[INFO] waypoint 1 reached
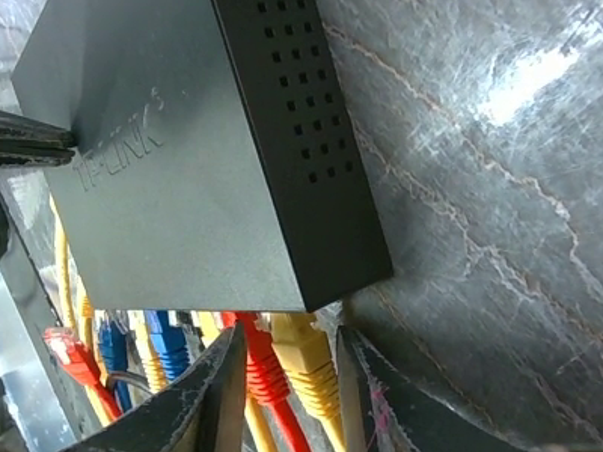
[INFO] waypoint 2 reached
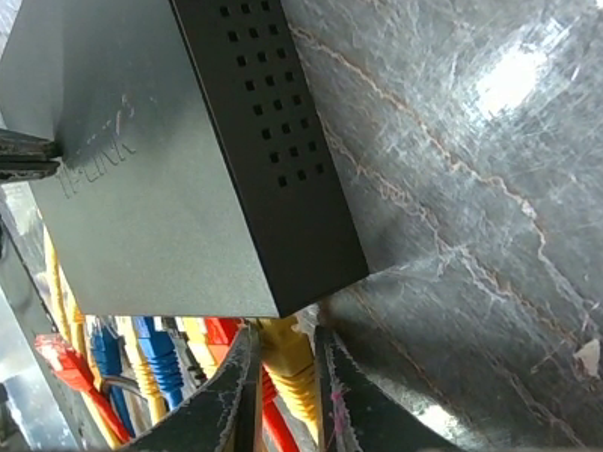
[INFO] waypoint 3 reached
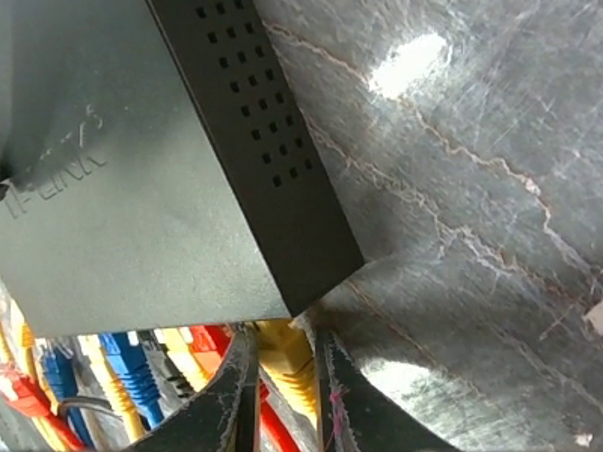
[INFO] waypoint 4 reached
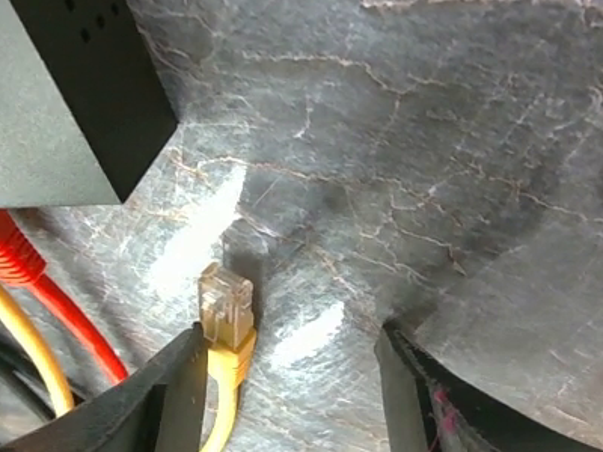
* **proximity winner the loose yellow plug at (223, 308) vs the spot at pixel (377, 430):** The loose yellow plug at (223, 308)
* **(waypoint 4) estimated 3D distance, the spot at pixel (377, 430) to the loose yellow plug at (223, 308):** 0.07 metres
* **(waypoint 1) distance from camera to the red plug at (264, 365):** 0.17 metres
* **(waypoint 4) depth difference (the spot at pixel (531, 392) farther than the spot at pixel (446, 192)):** 0.03 metres
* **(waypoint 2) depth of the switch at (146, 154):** 0.14 metres
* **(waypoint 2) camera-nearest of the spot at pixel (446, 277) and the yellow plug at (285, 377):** The spot at pixel (446, 277)
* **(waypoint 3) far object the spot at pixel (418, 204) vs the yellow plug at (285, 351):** The yellow plug at (285, 351)
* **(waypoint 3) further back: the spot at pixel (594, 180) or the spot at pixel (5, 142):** The spot at pixel (5, 142)
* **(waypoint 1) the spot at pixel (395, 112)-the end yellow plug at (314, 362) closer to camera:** The spot at pixel (395, 112)
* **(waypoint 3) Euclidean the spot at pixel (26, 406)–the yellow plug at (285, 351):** 0.19 metres
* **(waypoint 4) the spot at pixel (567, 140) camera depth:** 0.10 metres
